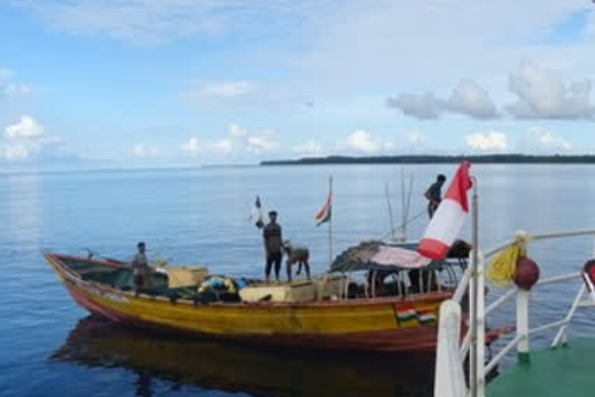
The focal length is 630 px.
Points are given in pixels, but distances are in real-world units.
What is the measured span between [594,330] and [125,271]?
17.8 m

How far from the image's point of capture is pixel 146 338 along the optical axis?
2228cm

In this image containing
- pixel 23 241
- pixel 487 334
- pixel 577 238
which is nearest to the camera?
pixel 487 334

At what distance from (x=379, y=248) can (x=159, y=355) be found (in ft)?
27.0

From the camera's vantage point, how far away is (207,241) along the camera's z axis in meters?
50.4

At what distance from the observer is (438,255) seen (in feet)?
14.5

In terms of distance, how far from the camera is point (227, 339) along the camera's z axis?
20.0m

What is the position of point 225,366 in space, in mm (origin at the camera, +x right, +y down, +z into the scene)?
(-2005, 4854, 18562)

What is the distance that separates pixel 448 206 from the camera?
4762mm

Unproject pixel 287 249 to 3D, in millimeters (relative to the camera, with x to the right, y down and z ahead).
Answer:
(-282, 1771, 21815)

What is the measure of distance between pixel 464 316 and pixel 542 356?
10.8 m

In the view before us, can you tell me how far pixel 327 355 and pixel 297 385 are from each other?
1.76 metres

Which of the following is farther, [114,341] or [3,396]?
[114,341]

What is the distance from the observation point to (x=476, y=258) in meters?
4.58

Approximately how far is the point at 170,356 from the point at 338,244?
26.5 m

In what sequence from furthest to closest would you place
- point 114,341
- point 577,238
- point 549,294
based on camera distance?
point 577,238, point 549,294, point 114,341

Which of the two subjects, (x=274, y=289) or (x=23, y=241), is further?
(x=23, y=241)

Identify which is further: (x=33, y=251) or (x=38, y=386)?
(x=33, y=251)

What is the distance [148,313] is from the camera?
2122cm

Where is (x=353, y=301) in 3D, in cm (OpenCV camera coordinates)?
(152, 276, 1671)

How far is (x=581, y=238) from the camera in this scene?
4171 cm

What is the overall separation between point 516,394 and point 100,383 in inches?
573

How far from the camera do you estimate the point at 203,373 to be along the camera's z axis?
18173 mm
